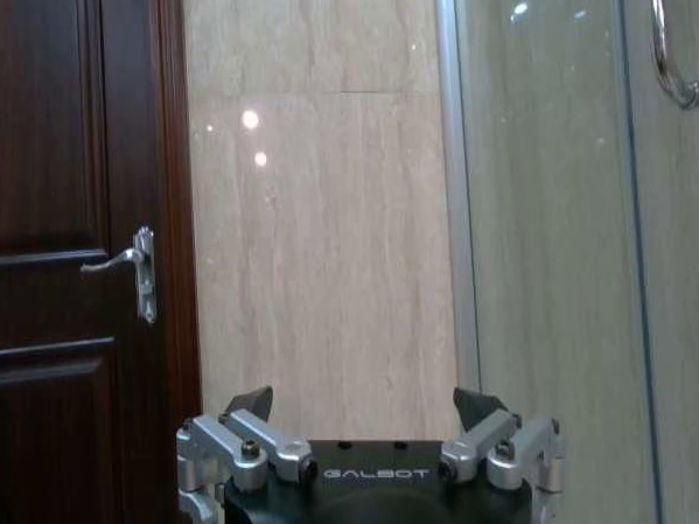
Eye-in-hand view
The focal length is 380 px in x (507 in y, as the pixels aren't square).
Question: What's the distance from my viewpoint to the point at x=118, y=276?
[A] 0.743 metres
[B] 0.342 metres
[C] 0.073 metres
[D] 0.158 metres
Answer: [A]

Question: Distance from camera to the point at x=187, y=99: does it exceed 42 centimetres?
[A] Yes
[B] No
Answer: [A]

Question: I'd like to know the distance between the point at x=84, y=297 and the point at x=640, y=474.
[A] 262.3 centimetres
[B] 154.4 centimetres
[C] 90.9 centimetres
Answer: [C]

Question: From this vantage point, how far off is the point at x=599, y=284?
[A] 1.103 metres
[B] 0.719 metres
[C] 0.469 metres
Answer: [C]

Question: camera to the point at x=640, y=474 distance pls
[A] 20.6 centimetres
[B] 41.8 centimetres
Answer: [B]

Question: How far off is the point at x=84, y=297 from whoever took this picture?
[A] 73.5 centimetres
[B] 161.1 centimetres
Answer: [A]

